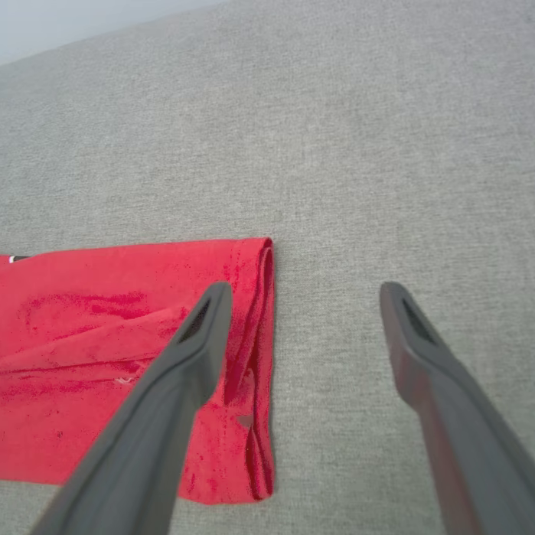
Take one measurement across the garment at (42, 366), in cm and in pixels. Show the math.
Physical size ≈ 12.8 cm
Endpoints: (42, 254), (42, 482)
Size in the image = 482 − 254 = 228 px
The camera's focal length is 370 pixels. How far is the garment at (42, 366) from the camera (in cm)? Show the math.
Distance = focal length × physical size ÷ size in the image = 370 × 12.8 ÷ 228 = 20.8 cm
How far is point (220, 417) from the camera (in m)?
0.18
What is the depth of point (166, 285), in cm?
19.7
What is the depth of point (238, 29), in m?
0.33
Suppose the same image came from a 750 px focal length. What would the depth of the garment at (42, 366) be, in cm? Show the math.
Distance = focal length × physical size ÷ size in the image = 750 × 12.8 ÷ 228 = 42.1 cm
